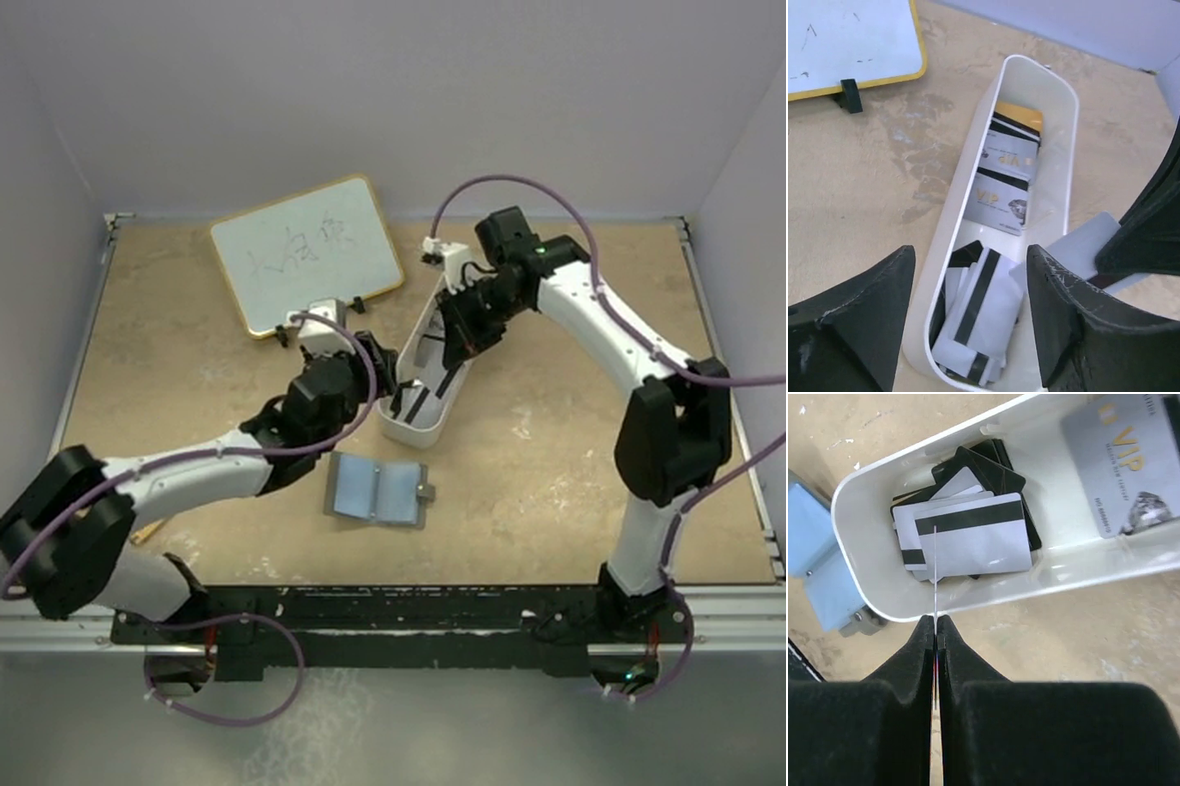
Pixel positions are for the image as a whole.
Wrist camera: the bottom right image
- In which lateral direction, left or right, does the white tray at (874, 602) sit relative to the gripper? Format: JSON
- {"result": "left"}
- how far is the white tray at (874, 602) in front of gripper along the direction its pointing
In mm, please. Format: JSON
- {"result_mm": 60}
